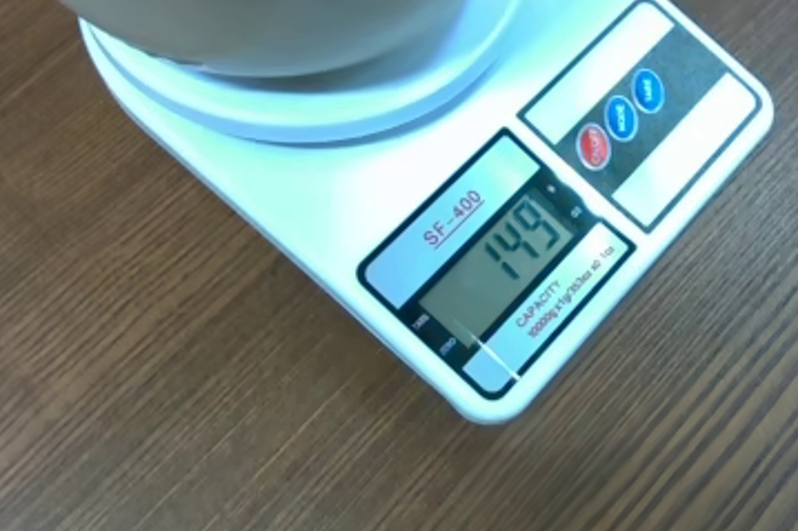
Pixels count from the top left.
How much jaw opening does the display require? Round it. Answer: Probably around 2 cm.
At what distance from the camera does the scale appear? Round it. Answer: That's 22 cm.
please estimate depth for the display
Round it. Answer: It's 22 cm away.
